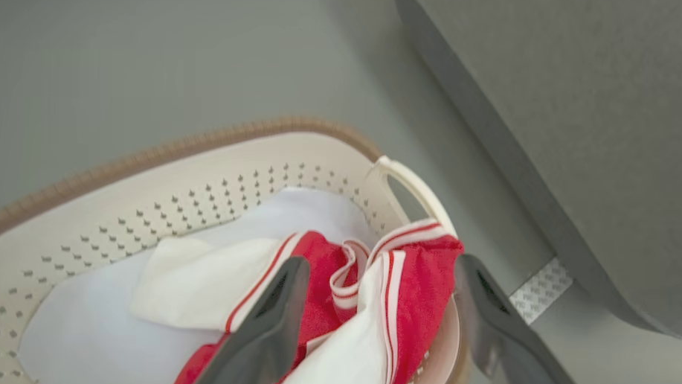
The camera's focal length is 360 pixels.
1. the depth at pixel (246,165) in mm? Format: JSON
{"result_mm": 302}
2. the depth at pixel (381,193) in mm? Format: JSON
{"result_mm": 297}
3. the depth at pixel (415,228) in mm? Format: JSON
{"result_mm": 239}
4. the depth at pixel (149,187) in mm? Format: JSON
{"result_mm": 269}
